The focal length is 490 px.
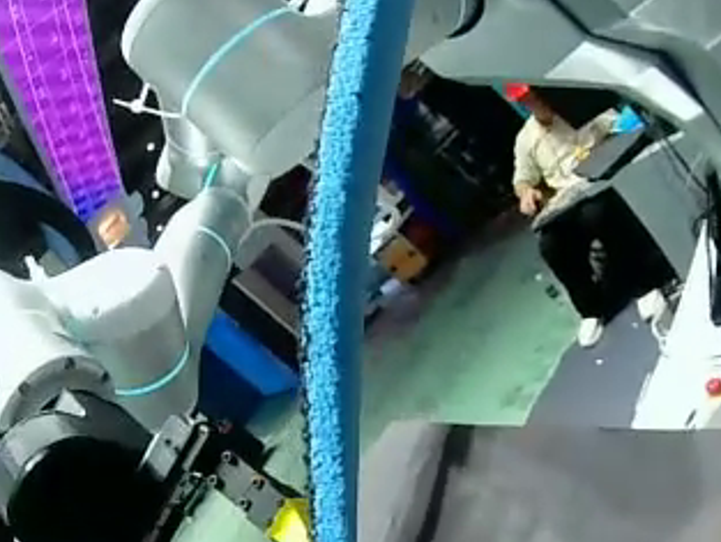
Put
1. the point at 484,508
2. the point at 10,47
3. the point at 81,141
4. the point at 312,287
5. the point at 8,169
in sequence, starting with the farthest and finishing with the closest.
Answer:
the point at 81,141, the point at 8,169, the point at 10,47, the point at 484,508, the point at 312,287

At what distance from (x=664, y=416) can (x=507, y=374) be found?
1.838 meters

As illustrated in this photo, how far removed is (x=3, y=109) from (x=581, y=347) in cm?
538.2

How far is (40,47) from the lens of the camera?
11.288 feet

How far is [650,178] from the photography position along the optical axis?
944 millimetres

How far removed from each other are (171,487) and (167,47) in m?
0.298

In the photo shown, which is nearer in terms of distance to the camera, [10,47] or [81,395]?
[81,395]

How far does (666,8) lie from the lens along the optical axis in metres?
0.311

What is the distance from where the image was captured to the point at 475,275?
13.977 ft

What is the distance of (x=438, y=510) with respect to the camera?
54.0 cm

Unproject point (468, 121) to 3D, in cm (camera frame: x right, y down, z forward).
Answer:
(112.6, -163.5, 497.6)

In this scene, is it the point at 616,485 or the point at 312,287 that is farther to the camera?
the point at 616,485

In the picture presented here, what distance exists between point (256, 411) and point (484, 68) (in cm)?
622.9

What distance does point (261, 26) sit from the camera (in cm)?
31.6

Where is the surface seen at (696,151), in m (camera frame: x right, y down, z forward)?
(0.672, -0.285, 0.806)

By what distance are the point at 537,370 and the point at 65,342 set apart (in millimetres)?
2208

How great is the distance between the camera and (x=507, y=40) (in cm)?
45.2

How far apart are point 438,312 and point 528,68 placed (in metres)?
3.933

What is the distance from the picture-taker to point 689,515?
257 mm

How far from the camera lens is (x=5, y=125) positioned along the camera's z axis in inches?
157.76

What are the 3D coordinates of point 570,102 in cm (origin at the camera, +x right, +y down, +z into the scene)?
(53.2, -46.2, 114.2)

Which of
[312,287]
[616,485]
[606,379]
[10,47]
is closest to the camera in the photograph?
[312,287]

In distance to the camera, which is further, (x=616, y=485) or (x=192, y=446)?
(x=616, y=485)
